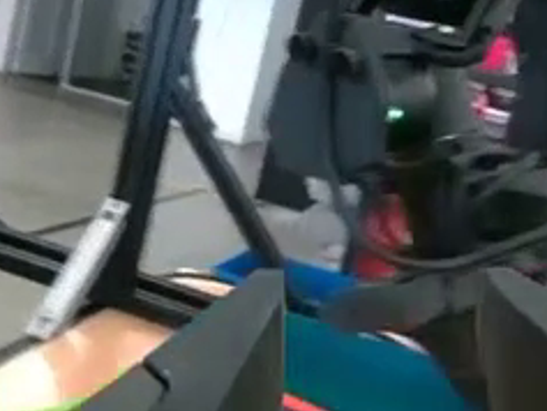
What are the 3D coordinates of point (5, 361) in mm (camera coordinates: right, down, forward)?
(-211, 123, 602)

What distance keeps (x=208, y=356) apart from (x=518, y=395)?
39 millimetres

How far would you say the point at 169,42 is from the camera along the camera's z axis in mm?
708

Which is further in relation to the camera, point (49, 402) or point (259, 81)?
point (259, 81)

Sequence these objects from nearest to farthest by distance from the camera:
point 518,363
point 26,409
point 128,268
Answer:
point 518,363, point 26,409, point 128,268

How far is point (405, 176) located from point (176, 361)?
0.338 m

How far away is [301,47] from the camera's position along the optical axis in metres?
0.346

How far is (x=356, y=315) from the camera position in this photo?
36.3 centimetres

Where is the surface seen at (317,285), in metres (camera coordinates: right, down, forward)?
(0.044, 0.077, 0.734)

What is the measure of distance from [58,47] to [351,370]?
4749 millimetres

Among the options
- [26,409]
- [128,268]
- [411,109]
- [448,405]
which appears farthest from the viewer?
[128,268]

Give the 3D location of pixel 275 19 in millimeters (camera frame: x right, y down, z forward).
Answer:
(22, -1200, 4747)

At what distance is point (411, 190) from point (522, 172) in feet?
0.193

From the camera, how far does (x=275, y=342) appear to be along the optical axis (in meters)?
0.088

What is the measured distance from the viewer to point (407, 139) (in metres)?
0.384

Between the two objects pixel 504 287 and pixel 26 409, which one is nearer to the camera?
pixel 504 287

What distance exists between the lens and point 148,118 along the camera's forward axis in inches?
28.41

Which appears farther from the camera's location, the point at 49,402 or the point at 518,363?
the point at 49,402

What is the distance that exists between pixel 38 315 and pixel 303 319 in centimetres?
23.6

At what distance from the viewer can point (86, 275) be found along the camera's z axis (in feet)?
2.304

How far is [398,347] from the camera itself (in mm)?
652

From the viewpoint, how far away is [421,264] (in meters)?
0.352

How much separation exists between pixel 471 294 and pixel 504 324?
0.284 meters
